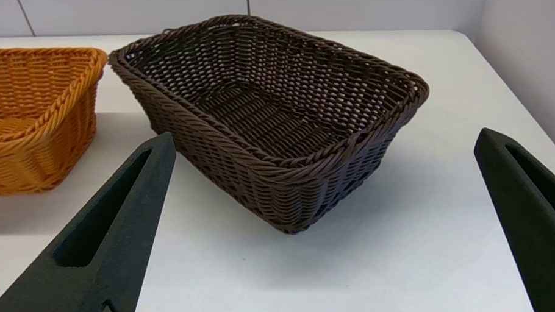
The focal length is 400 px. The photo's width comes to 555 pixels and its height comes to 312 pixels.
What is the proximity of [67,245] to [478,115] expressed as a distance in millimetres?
602

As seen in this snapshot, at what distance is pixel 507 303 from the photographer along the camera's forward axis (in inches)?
13.56

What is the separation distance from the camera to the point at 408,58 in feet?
2.325

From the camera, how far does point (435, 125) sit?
55.4 centimetres

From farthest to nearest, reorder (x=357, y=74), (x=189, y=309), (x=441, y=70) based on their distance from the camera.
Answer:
(x=441, y=70) → (x=357, y=74) → (x=189, y=309)

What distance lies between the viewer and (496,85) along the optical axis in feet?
2.103

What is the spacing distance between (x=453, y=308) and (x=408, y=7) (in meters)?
0.591

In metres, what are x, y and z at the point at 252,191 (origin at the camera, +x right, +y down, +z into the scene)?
(-0.025, 0.034, 0.380)

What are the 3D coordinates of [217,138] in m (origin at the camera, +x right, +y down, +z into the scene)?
(-0.055, -0.015, 0.358)

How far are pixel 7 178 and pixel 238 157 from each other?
10.58 inches

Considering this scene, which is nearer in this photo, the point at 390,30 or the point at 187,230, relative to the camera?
the point at 187,230

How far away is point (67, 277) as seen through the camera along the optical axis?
7.2cm

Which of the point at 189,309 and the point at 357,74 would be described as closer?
the point at 189,309

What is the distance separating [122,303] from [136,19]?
782mm

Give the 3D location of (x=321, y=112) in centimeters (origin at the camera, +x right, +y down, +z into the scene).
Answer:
(5.6, -5.6, 52.0)

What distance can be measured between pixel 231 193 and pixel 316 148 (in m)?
0.129

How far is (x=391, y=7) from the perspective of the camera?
753mm

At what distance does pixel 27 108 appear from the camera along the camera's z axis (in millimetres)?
538

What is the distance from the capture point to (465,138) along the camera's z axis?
1.749 ft

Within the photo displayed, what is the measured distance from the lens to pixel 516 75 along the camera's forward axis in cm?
65.0

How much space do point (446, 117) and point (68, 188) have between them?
1.674ft

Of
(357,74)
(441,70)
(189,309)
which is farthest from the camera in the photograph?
(441,70)

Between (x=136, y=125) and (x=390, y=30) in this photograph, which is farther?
(x=390, y=30)
